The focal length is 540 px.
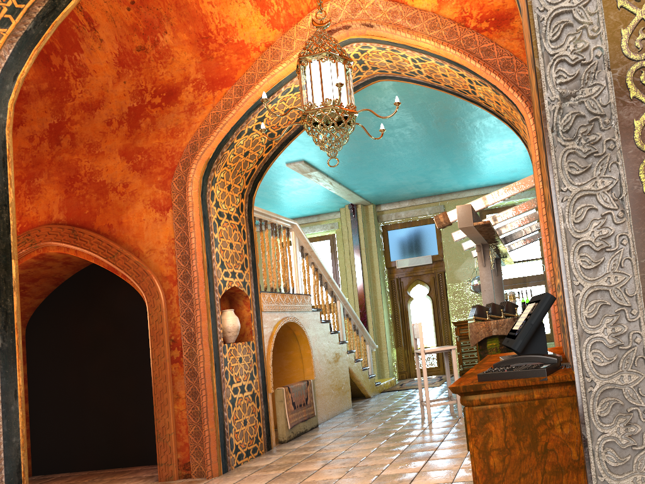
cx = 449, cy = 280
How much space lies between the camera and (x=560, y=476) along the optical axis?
198 centimetres

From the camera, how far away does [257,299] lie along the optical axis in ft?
22.1

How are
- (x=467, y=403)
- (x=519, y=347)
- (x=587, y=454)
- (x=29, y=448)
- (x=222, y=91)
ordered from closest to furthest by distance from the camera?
(x=587, y=454) < (x=467, y=403) < (x=519, y=347) < (x=222, y=91) < (x=29, y=448)

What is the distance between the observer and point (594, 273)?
1837 mm

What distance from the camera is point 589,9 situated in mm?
1875

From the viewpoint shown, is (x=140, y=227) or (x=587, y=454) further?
(x=140, y=227)

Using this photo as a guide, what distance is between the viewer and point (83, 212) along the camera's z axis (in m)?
6.01

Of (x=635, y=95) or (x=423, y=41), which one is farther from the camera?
(x=423, y=41)

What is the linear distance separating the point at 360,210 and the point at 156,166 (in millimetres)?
7275

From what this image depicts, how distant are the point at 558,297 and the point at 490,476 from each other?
1.00 metres

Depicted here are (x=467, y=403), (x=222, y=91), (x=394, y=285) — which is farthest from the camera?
(x=394, y=285)

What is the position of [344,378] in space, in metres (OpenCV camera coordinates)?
(-1.83, 1.69, 9.28)

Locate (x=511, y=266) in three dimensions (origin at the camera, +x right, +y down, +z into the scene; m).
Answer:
(1.44, -0.33, 13.06)

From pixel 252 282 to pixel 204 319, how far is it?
1.09m

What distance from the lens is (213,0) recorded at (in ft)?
18.1

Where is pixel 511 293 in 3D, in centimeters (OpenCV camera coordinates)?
(108, 23, 967)

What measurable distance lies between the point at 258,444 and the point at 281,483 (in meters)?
1.58

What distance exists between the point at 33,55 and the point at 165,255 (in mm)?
2441

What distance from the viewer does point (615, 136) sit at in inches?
72.7

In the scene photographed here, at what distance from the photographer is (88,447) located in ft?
22.1

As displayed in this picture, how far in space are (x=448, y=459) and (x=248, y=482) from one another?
6.34 ft

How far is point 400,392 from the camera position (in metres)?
10.8

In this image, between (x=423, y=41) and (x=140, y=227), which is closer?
(x=423, y=41)
